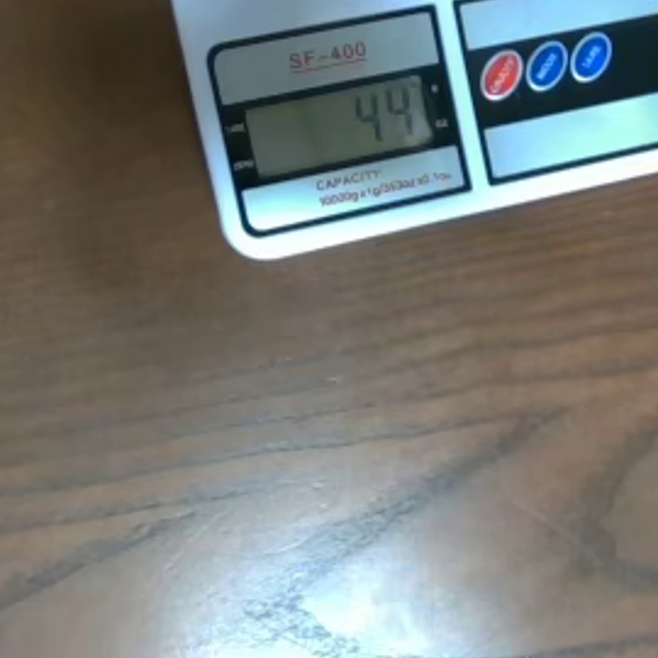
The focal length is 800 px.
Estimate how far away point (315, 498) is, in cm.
23.5
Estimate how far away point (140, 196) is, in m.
0.236
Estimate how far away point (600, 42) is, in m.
0.236
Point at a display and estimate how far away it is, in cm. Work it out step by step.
Pixel: (327, 127)
Edge pixels: (253, 144), (425, 108)
Apparent size = sqrt((425 - 253)^2 + (144 - 108)^2) = 176 px
Real size: about 5.0 cm
Distance = focal length * real size / apparent size = 800 * 5.0 / 176 = 22.7 cm
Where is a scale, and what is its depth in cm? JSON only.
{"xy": [437, 42], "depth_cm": 23.0}
